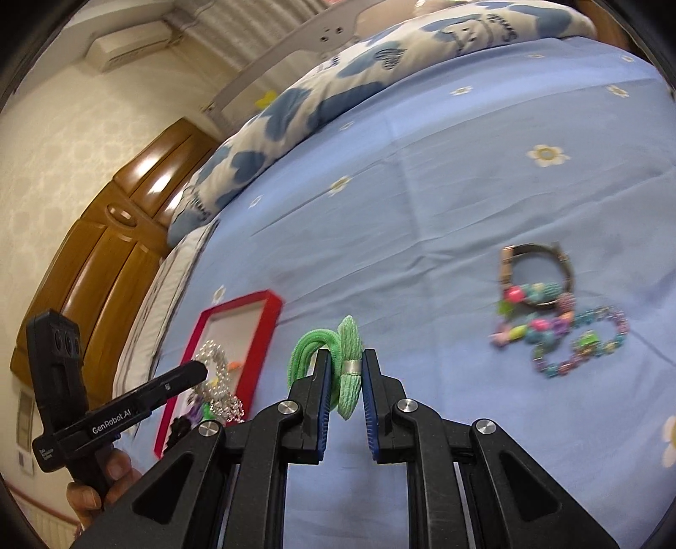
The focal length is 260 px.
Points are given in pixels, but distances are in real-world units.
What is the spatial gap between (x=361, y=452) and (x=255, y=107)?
5.986 ft

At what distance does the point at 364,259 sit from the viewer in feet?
0.947

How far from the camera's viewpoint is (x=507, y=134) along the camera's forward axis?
9.87 inches

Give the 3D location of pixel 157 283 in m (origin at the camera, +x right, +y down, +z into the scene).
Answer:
(-0.670, -0.023, 0.764)

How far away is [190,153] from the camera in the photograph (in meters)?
1.244

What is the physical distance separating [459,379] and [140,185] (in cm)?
150.9

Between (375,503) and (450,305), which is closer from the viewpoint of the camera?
(375,503)

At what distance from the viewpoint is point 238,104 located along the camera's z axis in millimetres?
1273

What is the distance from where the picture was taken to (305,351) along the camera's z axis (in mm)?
131

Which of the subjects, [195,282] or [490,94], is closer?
[490,94]

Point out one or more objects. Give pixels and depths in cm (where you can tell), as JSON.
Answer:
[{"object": "wooden headboard", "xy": [127, 220], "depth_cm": 87.7}, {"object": "green hair tie", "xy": [338, 359]}]

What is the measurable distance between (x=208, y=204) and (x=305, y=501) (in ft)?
3.246

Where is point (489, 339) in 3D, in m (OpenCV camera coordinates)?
(0.104, 0.035, 0.162)

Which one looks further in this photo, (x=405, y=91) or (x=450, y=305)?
(x=405, y=91)

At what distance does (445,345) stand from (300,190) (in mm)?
453

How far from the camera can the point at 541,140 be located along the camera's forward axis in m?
0.211

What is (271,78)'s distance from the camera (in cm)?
114.1

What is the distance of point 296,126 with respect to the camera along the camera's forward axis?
71.1 cm
